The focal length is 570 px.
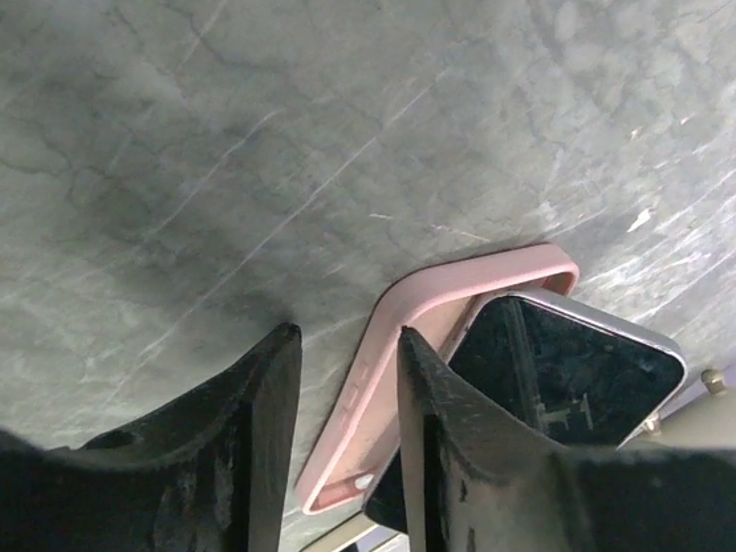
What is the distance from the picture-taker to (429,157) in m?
0.126

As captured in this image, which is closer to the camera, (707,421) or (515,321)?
(515,321)

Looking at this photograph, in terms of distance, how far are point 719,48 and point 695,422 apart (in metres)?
0.659

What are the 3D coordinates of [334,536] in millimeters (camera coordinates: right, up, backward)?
(-20, -156, -344)

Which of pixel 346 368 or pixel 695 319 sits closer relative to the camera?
pixel 346 368

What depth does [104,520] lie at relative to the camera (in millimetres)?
45

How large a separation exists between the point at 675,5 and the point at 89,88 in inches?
4.96

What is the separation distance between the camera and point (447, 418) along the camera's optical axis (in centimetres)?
8.5

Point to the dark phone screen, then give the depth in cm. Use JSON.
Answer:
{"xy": [566, 364], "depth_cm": 17.8}

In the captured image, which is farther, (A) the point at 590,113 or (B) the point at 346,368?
(B) the point at 346,368

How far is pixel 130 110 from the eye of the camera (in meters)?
0.084

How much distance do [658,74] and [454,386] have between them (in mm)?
106

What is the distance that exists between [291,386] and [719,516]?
0.105m

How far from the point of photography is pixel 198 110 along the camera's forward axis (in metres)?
0.089

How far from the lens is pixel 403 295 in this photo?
15.9 centimetres

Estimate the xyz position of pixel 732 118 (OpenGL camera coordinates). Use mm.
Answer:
(124, 53, -191)

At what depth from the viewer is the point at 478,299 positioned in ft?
0.590

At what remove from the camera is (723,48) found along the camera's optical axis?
0.504ft
